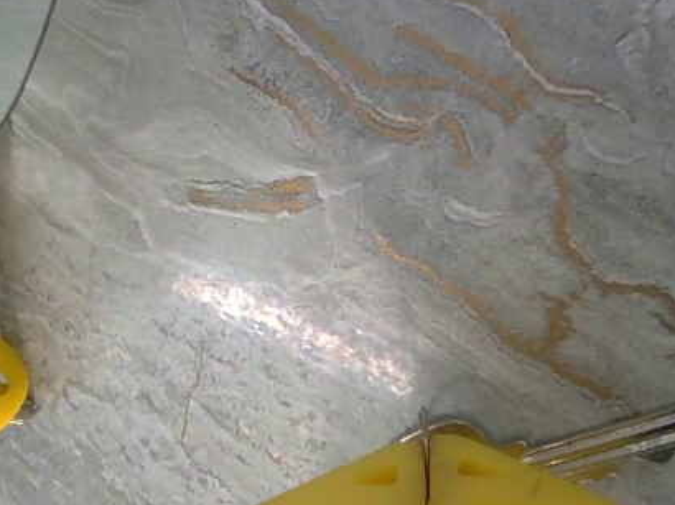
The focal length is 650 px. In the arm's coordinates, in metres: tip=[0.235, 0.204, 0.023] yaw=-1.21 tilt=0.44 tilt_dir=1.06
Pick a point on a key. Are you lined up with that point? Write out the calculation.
Key: at (636, 435)
Spot straight below the gripper: (444, 444)
Gap right in the image ≈ 0.030 m
Gap up in the image ≈ 0.005 m
Image right, in the arm's axes = (cos(yaw), sin(yaw)) = (cos(-1.21), sin(-1.21)) = (0.353, -0.936)
Image up, in the arm's axes = (-sin(yaw), cos(yaw)) = (0.936, 0.353)
Move = gap right × image right + gap up × image up = 0.030 × (0.353, -0.936) + 0.005 × (0.936, 0.353) = (0.015, -0.026) m
New position = tip + move = (0.235, 0.204) + (0.015, -0.026) = (0.250, 0.178) m
Distance to move = √(0.015² + (-0.026)²) = 0.030 m
Lined up (within 0.02 m)? 0.030 ≥ 0.02, so no
